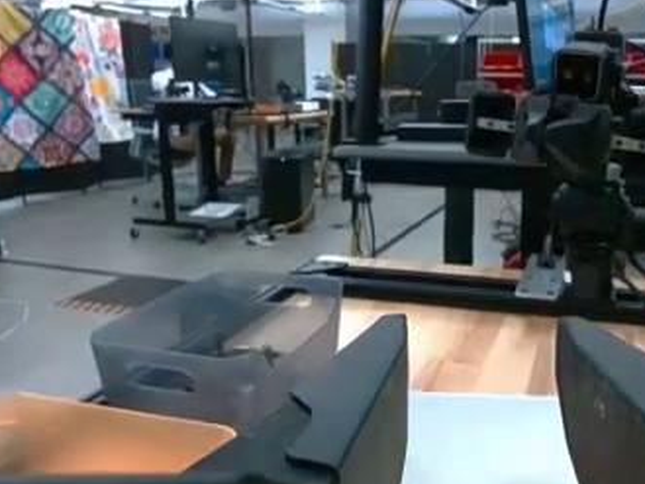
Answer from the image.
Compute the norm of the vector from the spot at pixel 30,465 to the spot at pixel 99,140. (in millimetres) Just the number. 6154
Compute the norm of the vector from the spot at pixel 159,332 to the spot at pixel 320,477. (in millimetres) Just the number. 550
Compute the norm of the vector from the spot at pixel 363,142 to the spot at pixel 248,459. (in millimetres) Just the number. 1162
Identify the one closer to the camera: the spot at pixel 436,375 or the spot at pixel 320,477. spot at pixel 320,477
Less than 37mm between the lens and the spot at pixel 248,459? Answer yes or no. No.
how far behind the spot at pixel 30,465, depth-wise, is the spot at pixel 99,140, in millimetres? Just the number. 5776
